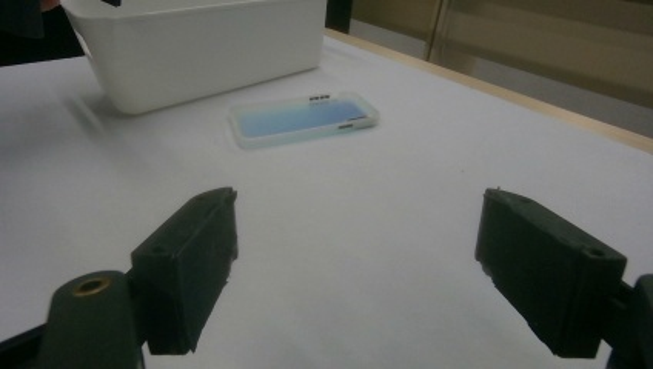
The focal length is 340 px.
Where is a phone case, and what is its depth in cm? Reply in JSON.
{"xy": [298, 119], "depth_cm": 35.0}
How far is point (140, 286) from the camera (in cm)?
6.3
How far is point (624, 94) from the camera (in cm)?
128.8
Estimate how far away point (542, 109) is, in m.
0.44
